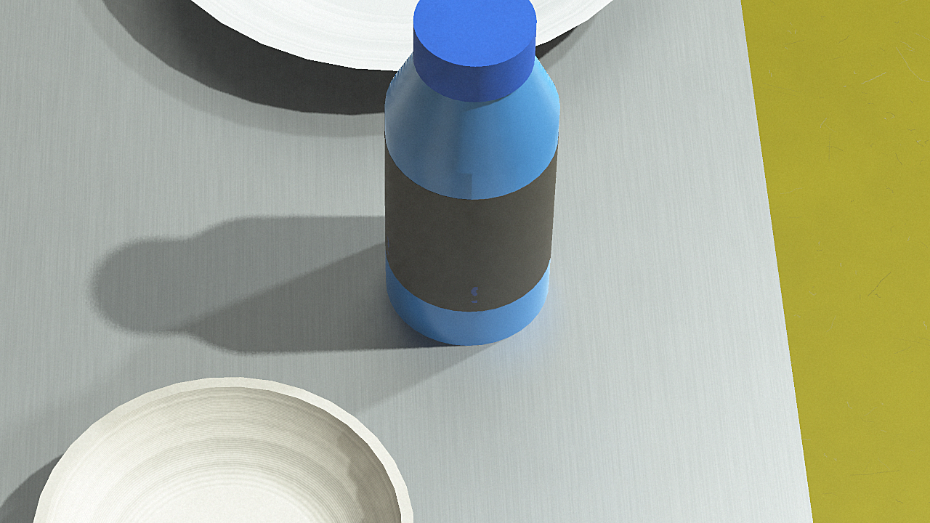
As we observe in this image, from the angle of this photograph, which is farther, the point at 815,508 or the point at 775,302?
the point at 815,508

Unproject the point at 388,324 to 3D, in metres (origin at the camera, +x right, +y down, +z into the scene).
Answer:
(-0.020, 0.017, 0.813)

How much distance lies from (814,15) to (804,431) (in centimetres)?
25.5

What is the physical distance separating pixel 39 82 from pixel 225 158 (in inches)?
2.37

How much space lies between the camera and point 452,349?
809mm

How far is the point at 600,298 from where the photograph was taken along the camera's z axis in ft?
2.690

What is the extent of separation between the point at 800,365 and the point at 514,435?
62.8cm

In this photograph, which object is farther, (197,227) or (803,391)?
(803,391)

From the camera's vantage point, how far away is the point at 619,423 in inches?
31.29

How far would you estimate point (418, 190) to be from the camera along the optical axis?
30.14 inches

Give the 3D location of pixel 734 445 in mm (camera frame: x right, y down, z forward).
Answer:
(70, 48, 791)

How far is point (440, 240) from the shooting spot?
77.6cm

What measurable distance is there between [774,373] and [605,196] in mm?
73

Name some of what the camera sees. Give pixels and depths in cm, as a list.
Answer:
- bottle (470, 173): 75.3 cm

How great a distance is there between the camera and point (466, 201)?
29.99 inches

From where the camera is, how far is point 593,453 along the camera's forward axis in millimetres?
789

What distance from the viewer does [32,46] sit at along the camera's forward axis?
0.872m

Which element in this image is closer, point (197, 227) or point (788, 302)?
point (197, 227)
